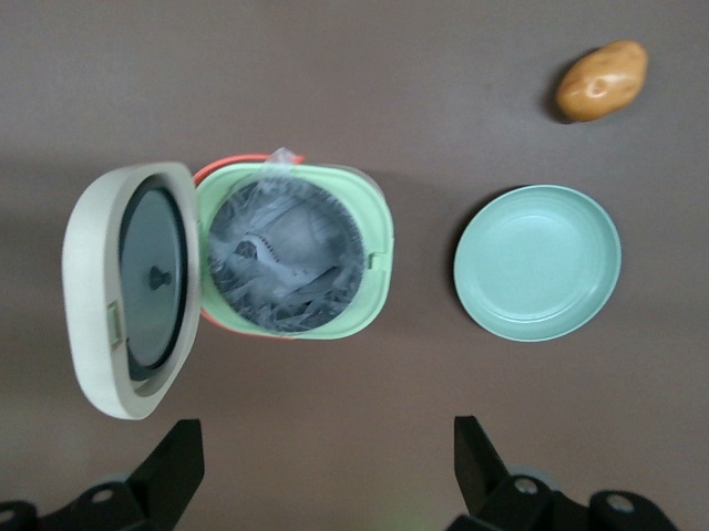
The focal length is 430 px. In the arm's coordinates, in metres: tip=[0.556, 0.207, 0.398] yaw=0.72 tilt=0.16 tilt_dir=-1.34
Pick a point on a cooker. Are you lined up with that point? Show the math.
Cooker: pixel (373, 232)
Spot straight below the gripper: (367, 259)
Error right in the image ≈ 0.006 m
Error up in the image ≈ 0.022 m
Image right, in the arm's axes = (cos(yaw), sin(yaw)) = (cos(0.72), sin(0.72)) = (0.752, 0.659)
Image up, in the arm's axes = (-sin(yaw), cos(yaw)) = (-0.659, 0.752)
Move = error right × image right + error up × image up = 0.006 × (0.752, 0.659) + 0.022 × (-0.659, 0.752) = (-0.010, 0.020) m
Target = tip + move = (0.556, 0.207) + (-0.010, 0.020) = (0.546, 0.227) m
Distance to move = √((-0.010)² + 0.020²) = 0.022 m
Lined up (within 0.02 m)? 0.022 ≥ 0.02, so no
